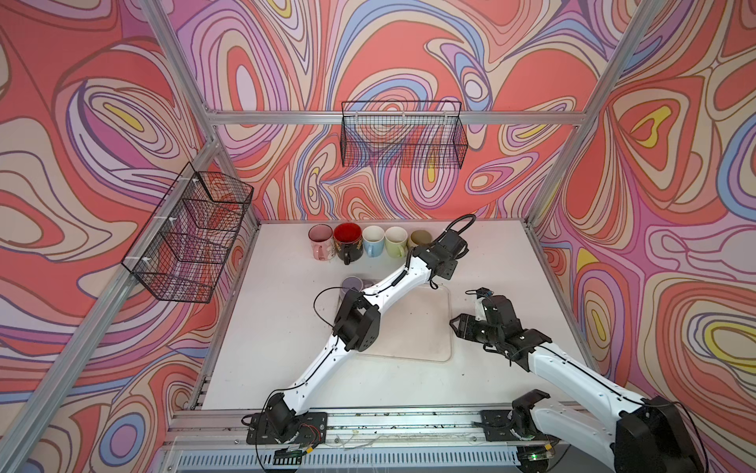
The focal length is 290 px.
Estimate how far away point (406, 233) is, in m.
1.055
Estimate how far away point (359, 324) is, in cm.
62.0
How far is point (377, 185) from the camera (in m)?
1.140
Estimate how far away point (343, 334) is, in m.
0.660
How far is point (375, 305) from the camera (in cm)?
62.1
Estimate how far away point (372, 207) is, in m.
1.220
